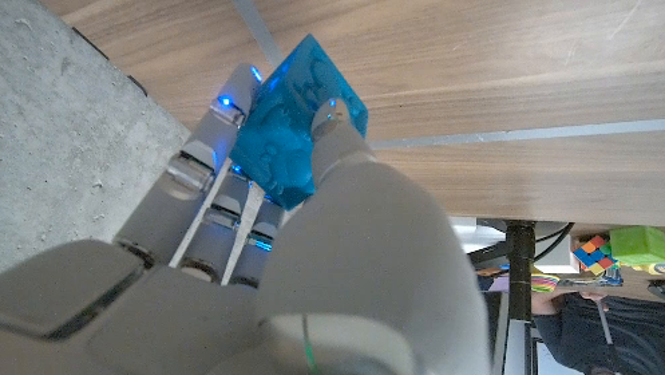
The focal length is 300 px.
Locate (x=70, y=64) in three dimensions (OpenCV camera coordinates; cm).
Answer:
(-30.5, -13.1, 32.5)

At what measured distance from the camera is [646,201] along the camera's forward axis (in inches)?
17.88

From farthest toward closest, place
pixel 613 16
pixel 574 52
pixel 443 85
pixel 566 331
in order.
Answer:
1. pixel 566 331
2. pixel 443 85
3. pixel 574 52
4. pixel 613 16

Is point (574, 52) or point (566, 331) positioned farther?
point (566, 331)

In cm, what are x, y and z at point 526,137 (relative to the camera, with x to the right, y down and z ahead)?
(22.0, -5.1, 37.4)

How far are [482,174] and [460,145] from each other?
8.0 centimetres

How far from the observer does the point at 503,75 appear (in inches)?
11.96

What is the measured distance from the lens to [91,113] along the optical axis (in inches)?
13.60

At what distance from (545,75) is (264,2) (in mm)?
257

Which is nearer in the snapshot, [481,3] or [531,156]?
[481,3]

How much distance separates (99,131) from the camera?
353 millimetres

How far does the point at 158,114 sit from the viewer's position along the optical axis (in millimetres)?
434

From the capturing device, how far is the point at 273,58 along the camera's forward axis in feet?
1.058

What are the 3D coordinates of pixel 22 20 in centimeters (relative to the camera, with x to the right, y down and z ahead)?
(-32.0, -15.8, 28.7)

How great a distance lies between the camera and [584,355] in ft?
3.835

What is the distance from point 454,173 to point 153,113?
1.496 ft

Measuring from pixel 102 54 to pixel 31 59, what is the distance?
0.077 m

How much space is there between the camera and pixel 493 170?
1.460ft

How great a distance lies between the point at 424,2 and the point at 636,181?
369 mm

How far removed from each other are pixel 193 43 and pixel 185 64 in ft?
0.134

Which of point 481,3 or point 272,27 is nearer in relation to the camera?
point 481,3

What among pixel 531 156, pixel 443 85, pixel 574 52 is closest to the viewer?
pixel 574 52

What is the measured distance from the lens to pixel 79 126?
0.332 metres
